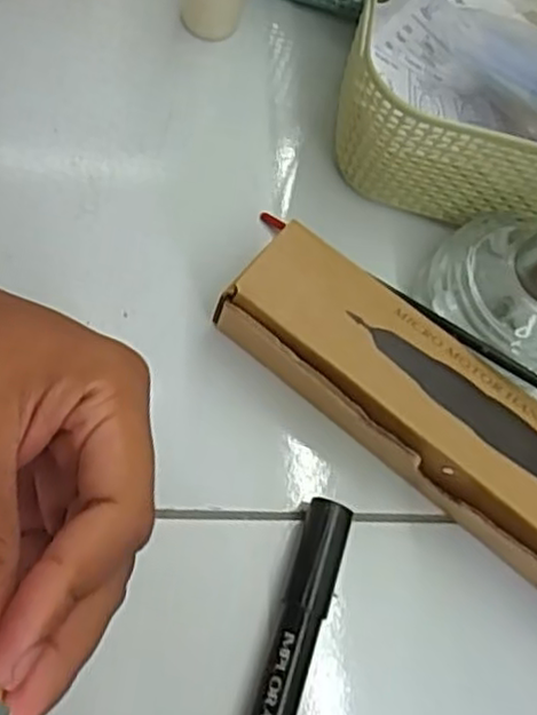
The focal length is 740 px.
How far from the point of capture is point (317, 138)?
0.38 meters

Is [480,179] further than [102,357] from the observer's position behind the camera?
Yes

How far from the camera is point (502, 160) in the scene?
0.31 meters

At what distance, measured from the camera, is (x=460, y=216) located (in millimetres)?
357

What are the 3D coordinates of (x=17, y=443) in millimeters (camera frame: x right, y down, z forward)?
(-69, 21, 205)

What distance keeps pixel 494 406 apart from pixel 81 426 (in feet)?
0.57

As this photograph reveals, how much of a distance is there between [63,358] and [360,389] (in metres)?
0.13

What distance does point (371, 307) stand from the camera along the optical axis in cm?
31.2

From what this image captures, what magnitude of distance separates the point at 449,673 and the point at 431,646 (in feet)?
0.04

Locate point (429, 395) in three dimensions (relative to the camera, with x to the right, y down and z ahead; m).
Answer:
(0.061, 0.011, 0.306)

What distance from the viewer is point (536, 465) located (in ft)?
1.00

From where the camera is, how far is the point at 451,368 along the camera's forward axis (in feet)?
1.02

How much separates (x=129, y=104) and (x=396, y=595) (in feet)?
0.85

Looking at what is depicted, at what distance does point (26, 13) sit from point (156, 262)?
0.16 meters

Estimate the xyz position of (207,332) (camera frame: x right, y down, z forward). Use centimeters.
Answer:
(-2.9, -1.4, 33.9)

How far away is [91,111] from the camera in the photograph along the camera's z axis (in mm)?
360

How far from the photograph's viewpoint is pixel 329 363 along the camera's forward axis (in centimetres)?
29.9

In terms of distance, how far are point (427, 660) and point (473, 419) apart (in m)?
0.10

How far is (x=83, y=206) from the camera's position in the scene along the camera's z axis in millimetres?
344
